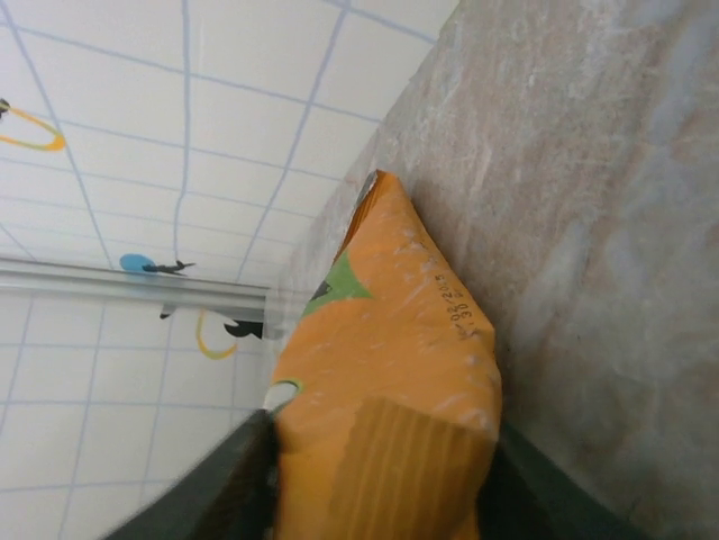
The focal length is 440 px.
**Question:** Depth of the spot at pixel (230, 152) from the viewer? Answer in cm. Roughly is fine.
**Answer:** Close to 32 cm.

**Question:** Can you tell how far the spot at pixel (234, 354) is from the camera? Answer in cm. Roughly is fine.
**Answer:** It's roughly 62 cm from the lens.

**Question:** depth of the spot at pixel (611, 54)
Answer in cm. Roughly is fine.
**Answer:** Approximately 10 cm.

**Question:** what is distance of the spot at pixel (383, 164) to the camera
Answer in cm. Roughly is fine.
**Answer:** The spot at pixel (383, 164) sits about 23 cm away.

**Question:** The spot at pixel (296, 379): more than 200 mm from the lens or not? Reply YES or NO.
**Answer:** NO

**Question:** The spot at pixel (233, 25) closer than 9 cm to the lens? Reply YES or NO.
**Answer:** NO

